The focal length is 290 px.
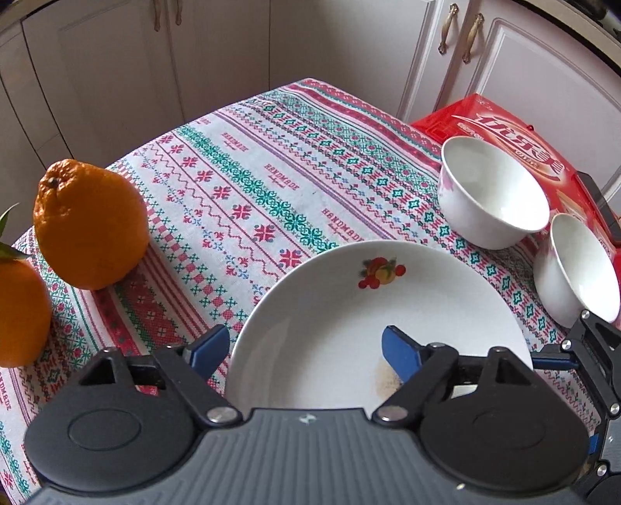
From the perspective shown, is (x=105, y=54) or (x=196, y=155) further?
(x=105, y=54)

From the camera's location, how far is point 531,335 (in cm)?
18.0

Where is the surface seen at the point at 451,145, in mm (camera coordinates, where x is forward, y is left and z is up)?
(215, -125, 100)

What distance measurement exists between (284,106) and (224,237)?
198 mm

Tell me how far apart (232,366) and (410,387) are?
8.4 cm

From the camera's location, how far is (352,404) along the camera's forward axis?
152 millimetres

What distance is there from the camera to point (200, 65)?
0.71 meters

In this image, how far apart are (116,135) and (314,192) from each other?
2.522ft

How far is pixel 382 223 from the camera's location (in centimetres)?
22.5

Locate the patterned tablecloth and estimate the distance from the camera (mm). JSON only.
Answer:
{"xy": [252, 187], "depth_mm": 236}

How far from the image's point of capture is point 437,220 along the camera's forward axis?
0.772 feet

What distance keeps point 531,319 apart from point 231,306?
0.24 meters

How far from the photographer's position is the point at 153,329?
0.16 metres

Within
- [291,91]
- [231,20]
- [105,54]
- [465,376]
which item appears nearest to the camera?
[465,376]

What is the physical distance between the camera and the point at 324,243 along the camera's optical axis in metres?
0.21

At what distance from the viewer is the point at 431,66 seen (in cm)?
55.5

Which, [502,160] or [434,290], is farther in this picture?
[502,160]

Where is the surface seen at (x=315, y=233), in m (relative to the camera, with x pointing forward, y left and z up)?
(0.215, -0.006, 0.021)

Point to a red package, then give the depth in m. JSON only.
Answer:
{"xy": [516, 140], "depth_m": 0.367}
